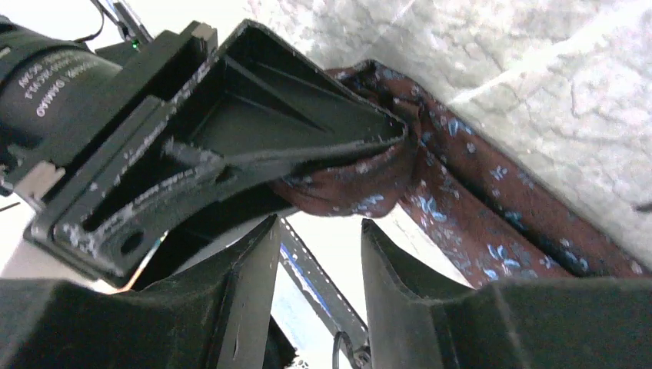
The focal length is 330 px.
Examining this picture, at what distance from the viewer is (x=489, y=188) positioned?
5.16 inches

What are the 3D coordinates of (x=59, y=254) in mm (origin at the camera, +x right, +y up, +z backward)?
(-76, -20, -92)

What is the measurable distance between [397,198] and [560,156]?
66mm

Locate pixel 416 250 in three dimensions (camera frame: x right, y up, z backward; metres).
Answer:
(0.050, -0.040, -0.197)

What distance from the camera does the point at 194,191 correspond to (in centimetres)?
10.2

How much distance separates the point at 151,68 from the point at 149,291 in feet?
0.266

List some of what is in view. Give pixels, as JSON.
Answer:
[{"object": "tie", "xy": [477, 207]}]

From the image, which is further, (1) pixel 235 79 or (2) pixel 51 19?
(2) pixel 51 19

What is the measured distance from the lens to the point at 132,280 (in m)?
0.129

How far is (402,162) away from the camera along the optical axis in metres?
0.143

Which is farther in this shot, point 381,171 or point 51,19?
point 51,19

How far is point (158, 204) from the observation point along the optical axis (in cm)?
9.1

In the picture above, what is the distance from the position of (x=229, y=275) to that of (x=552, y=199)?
10.8 cm

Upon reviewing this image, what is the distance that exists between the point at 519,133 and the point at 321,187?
75 millimetres

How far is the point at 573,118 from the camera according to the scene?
0.324 feet

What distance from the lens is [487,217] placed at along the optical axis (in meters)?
0.134

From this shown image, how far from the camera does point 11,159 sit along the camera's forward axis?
0.119 m

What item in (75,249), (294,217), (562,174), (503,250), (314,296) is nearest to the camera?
(75,249)
